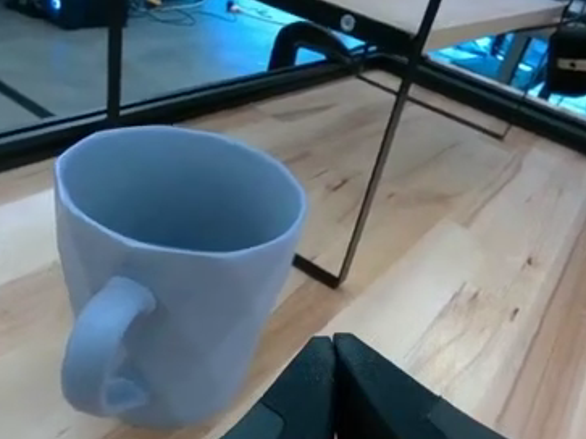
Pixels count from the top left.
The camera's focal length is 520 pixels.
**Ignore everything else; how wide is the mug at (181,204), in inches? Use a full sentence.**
Side to side, the width of the mug at (181,204) is about 2.9 inches.

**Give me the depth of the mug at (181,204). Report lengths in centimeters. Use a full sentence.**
Along the camera's viewing axis, the mug at (181,204) is 22.4 centimeters out.

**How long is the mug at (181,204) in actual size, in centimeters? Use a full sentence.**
Based on the photo, the length of the mug at (181,204) is estimated at 12.1 centimeters.

